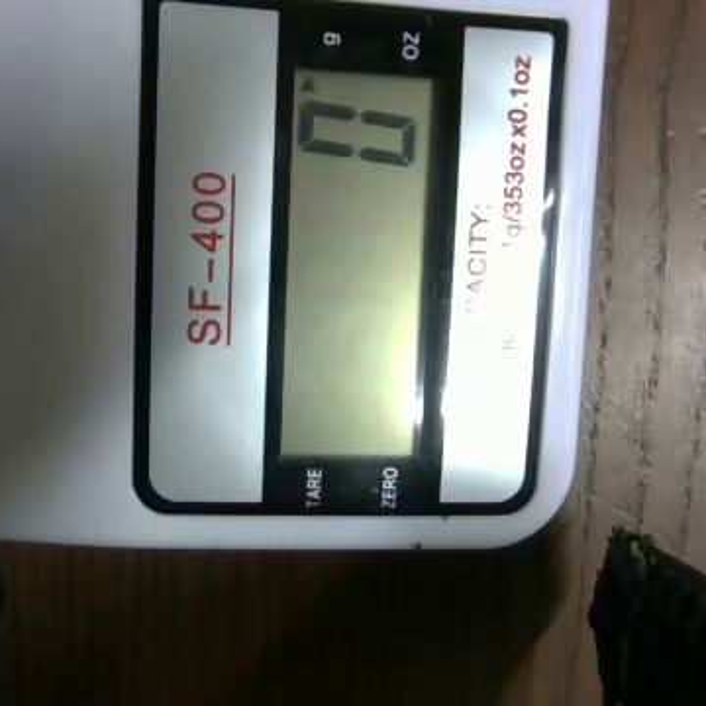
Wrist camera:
the display at (352, 403) distance from fingertips: 1in
Image-frame vertical shift to point the fingers at the scale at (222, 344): up
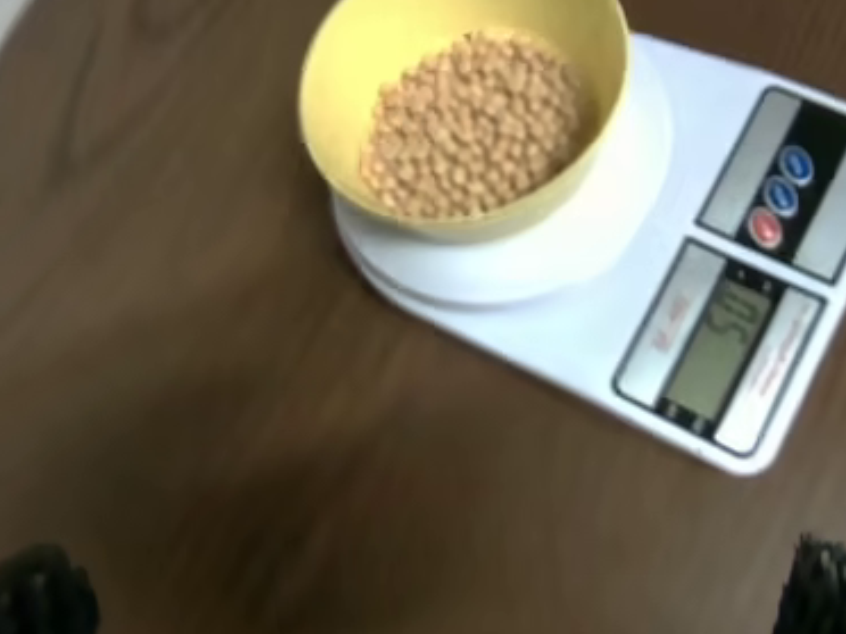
the scale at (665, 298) distance from fingertips: 8in
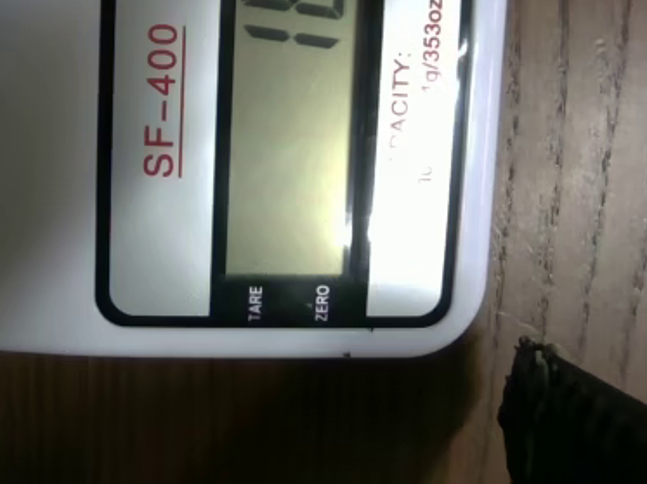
the display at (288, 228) distance from fingertips: 1in
